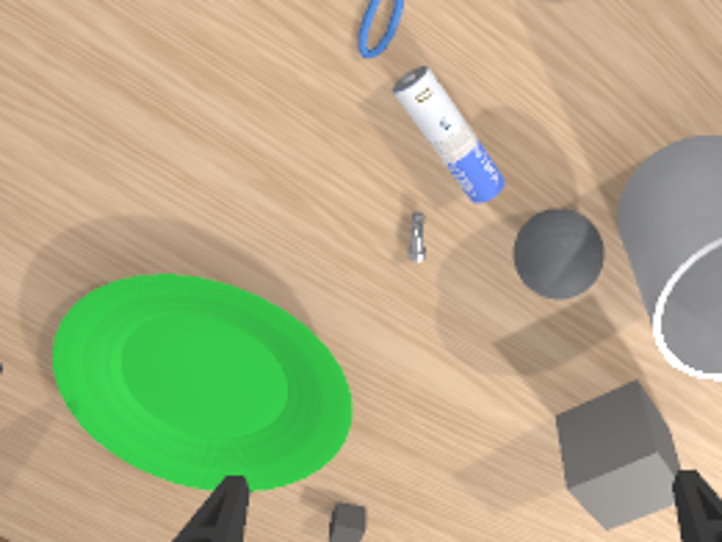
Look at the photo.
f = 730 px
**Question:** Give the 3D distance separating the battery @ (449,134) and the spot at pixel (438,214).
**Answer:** roughly 5.5 centimetres

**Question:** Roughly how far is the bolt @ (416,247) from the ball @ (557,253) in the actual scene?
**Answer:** ~7.2 centimetres

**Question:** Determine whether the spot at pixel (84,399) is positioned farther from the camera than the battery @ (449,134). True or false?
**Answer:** True

